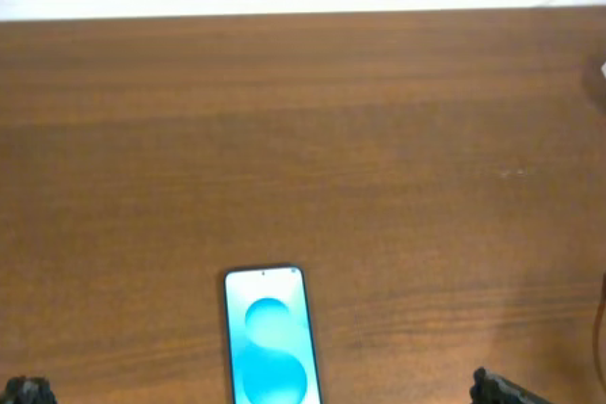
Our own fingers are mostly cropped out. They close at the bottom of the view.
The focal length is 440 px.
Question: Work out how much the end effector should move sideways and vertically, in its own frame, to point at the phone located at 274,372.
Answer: The gripper should go 7 millimeters right and 201 millimeters down.

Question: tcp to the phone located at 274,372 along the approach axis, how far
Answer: I'd say 231 millimeters.

